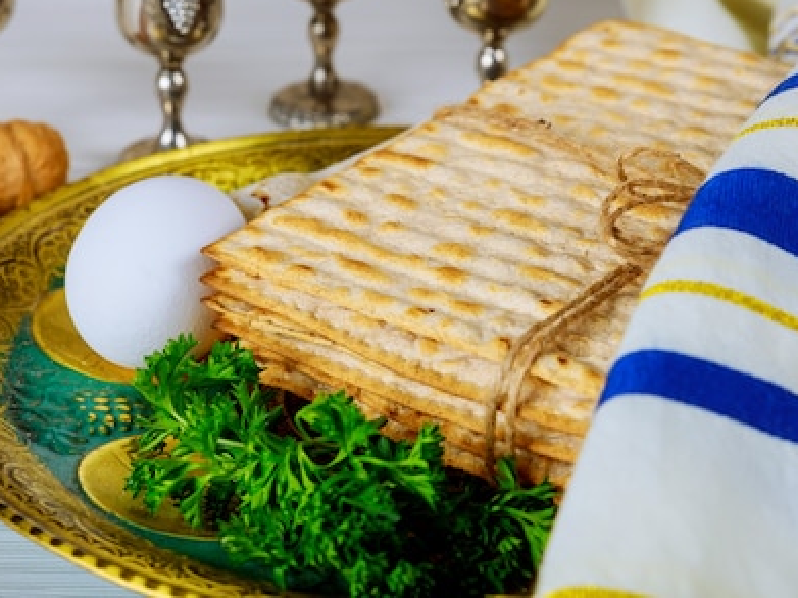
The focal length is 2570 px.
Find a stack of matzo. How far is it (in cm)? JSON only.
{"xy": [484, 247], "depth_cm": 69.7}
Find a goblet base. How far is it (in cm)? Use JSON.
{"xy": [323, 109], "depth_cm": 95.1}
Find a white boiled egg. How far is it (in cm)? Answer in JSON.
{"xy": [147, 266], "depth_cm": 72.7}
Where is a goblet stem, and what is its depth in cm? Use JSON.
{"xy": [168, 113], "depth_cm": 90.3}
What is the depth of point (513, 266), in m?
0.69
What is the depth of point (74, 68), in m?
1.00
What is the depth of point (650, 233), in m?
0.70
